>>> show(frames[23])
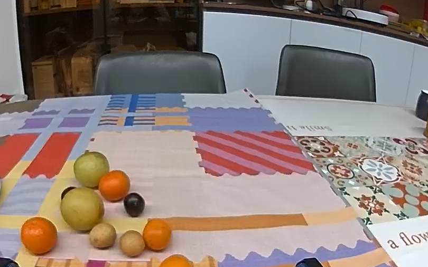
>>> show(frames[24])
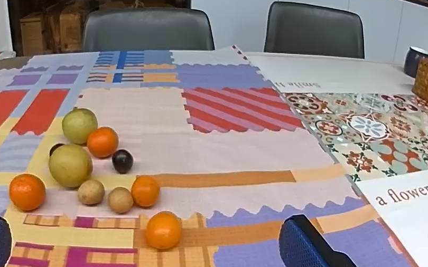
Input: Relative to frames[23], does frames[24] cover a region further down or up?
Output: Down.
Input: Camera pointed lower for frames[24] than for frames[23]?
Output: Yes.
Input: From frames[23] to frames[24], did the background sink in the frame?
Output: No.
